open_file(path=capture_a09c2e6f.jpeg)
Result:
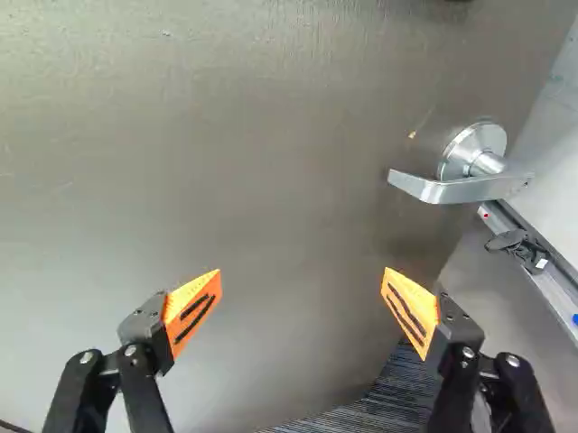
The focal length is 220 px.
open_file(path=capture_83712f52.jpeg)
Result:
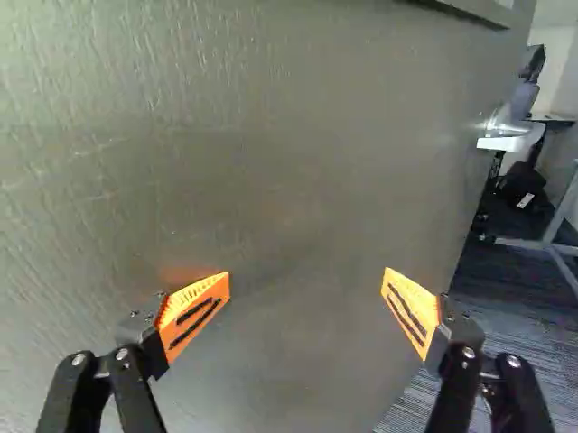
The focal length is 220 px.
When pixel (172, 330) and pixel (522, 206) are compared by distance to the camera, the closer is pixel (172, 330).
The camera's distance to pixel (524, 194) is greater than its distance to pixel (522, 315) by 82.1 cm.
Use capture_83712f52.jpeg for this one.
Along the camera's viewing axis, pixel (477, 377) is 9.1 cm out.
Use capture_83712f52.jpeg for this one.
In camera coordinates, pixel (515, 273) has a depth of 131.2 cm.
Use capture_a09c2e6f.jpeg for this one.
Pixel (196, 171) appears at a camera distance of 18.8 cm.
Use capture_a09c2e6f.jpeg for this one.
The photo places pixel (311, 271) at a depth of 29.7 cm.
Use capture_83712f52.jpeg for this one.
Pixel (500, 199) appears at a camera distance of 214.2 cm.
